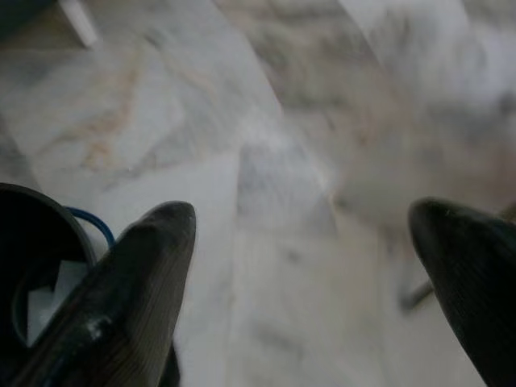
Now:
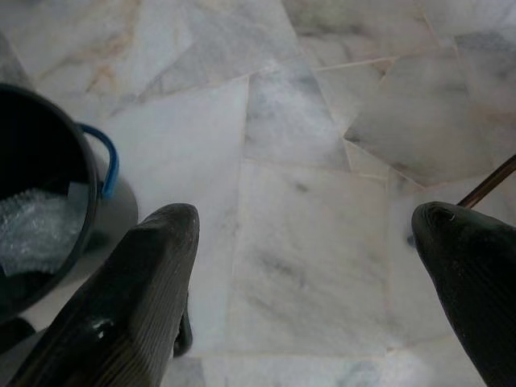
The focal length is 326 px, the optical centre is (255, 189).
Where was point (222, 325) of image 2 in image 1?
out of view
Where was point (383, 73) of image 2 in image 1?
[364, 141]
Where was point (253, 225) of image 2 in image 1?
[248, 296]
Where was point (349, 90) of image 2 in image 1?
[334, 158]
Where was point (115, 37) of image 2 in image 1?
[110, 114]
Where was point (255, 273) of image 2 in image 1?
[251, 347]
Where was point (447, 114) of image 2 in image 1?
[427, 176]
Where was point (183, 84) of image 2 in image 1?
[176, 157]
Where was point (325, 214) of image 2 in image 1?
[319, 281]
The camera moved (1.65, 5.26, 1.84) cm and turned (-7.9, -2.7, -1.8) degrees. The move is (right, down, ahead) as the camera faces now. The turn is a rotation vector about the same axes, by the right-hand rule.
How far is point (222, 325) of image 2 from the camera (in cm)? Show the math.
Match in image 1: out of view, so can't triangulate
Estimated depth ≈ 66.1 cm
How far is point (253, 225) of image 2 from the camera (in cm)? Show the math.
Match in image 1: (248, 296)
Lens distortion: small
With the camera's turn undone = (248, 296) rotated by (7.9, 2.7, 1.8) degrees = (261, 248)
Disparity in y = 248 − 225 = 23 px
Pixels from centre = 248 − 189 = 59 px
Depth = (focal length × move down − pixels from centre × move ahead) ÷ disparity = (326 × 5.26 − 59 × 1.84) ÷ 23 = (1714.76 − 108.56) ÷ 23 = 1606.2 ÷ 23 = 69.8 cm
